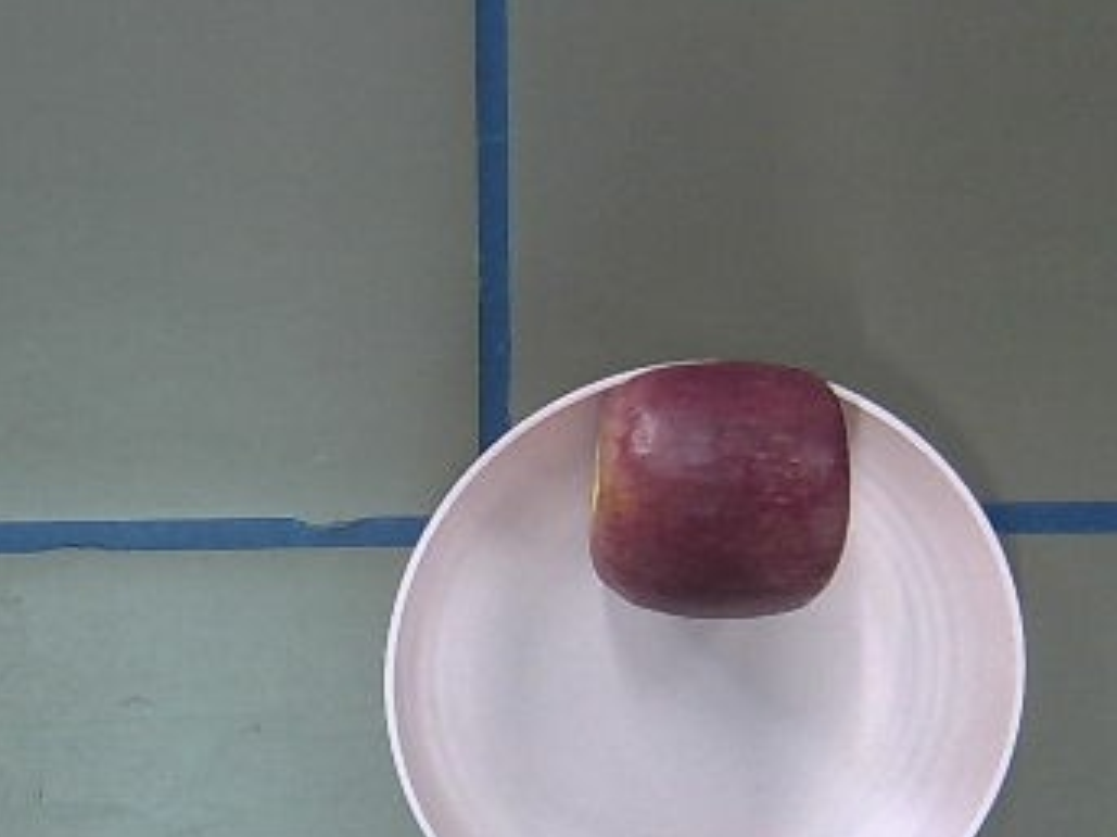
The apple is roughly 7.0 cm across.
